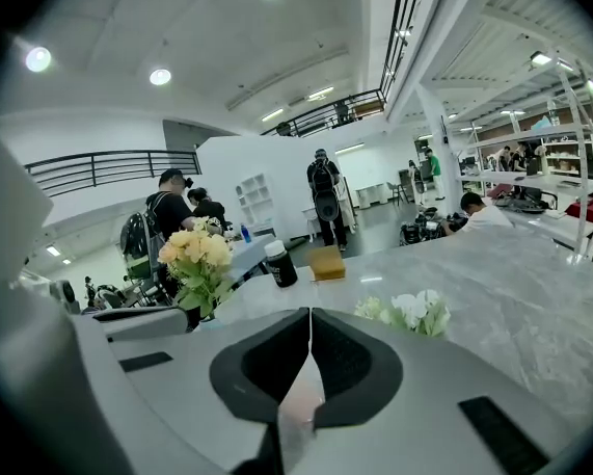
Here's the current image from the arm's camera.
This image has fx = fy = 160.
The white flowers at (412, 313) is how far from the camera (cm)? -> Its depth is about 15.7 centimeters.
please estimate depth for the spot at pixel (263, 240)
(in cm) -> 157.0 centimeters or so.
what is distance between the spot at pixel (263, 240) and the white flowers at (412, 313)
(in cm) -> Just about 149.3 centimeters.
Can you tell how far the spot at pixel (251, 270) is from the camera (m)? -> Its depth is about 1.343 meters.
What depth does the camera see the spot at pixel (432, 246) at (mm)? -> 428 millimeters, roughly.
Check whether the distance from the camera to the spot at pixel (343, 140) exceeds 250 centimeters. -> Yes
